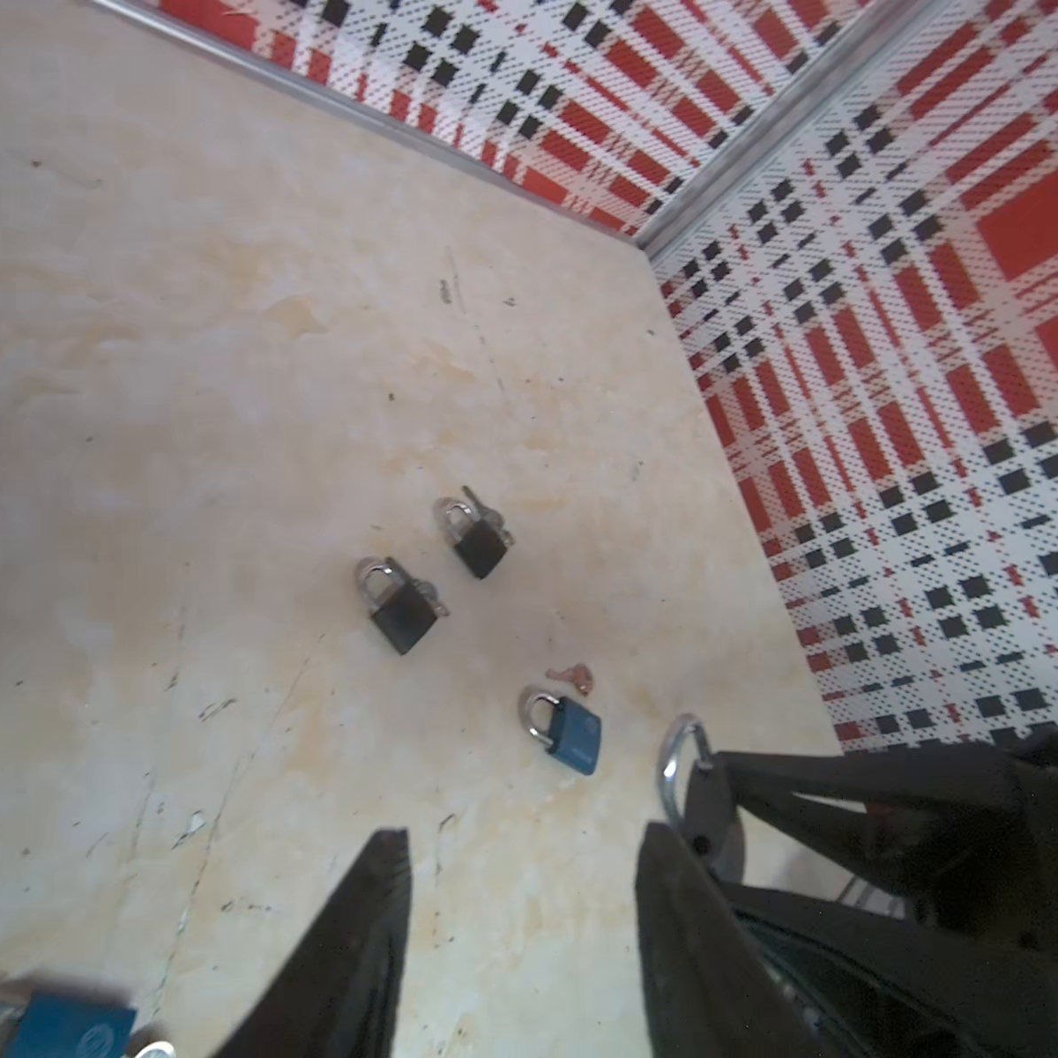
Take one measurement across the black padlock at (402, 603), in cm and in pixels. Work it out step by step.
Physical size ≈ 5.3 cm
Edges: (366, 558), (425, 632)
Size in the image = √((425 - 366)² + (632 - 558)²) = 95 px
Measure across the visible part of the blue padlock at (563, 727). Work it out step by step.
Physical size ≈ 6.1 cm
Edges: (521, 702), (599, 749)
Size in the image = √((599 - 521)² + (749 - 702)²) = 91 px
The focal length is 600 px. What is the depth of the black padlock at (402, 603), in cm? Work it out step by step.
Depth = focal length × physical size / size in the image = 600 × 5.3 / 95 = 33.5 cm
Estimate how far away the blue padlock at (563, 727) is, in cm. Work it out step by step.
Depth = focal length × physical size / size in the image = 600 × 6.1 / 91 = 40.2 cm
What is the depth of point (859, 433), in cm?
67.7
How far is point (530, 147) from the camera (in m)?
0.65
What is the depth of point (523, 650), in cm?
40.8
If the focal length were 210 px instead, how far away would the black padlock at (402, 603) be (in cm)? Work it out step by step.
Depth = focal length × physical size / size in the image = 210 × 5.3 / 95 = 11.7 cm
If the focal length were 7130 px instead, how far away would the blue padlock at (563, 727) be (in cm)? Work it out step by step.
Depth = focal length × physical size / size in the image = 7130 × 6.1 / 91 = 477.9 cm
